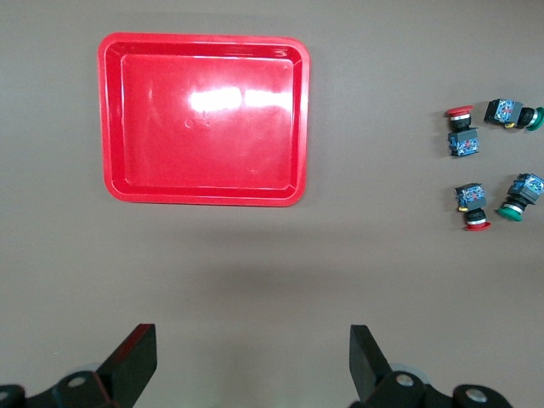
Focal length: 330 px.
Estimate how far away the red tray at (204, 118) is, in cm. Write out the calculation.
Physical size ~ 33.3 cm
Edge pixels: (100, 116), (306, 123)
Size in pixels = sqrt((306 - 100)**2 + (123 - 116)**2) = 206 px
Depth = focal length * physical size / size in pixels = 330 * 33.3 / 206 = 53.3 cm
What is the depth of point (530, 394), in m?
0.636
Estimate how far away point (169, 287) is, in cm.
60.1
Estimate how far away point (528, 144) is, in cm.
56.0
